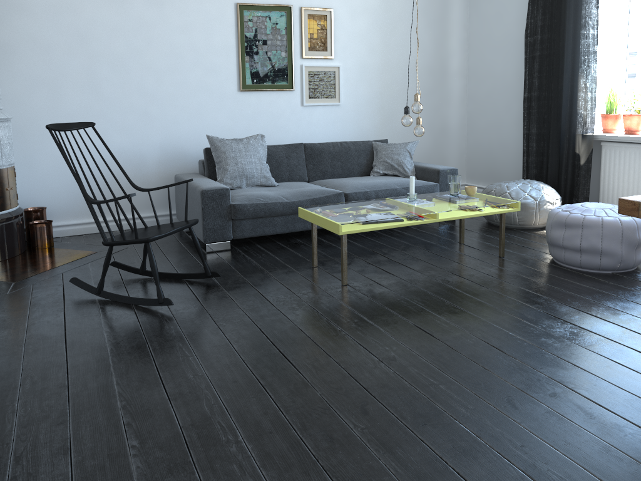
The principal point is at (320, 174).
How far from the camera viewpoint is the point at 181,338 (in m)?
2.62

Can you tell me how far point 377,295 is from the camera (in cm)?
314

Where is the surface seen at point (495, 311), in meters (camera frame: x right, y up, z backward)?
(0.92, -0.72, -2.88)

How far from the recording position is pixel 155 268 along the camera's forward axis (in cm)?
299

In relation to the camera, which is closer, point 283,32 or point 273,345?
point 273,345

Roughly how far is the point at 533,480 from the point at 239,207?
288cm

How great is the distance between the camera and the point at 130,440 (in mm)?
1828

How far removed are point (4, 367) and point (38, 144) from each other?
2637mm

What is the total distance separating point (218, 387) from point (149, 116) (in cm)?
328

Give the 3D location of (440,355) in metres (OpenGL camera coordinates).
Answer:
(0.52, -0.79, -2.40)

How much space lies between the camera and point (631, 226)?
3.42 metres

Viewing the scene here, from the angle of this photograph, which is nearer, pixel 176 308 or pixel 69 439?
pixel 69 439

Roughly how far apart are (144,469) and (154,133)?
364cm

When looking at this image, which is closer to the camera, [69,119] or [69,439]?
[69,439]

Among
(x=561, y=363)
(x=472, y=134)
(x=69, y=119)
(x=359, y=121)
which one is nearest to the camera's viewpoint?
(x=561, y=363)

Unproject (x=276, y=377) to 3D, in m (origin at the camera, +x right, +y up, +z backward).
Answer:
(-0.18, -0.82, -2.23)

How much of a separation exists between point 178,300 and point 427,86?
13.2 ft

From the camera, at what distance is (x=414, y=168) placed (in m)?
5.27

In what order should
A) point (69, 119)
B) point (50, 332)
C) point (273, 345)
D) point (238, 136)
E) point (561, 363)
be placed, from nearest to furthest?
point (561, 363), point (273, 345), point (50, 332), point (69, 119), point (238, 136)

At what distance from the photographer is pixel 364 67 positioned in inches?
228

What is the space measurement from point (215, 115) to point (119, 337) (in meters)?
2.86

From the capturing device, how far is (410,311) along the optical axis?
114 inches

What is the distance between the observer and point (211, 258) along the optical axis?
396cm
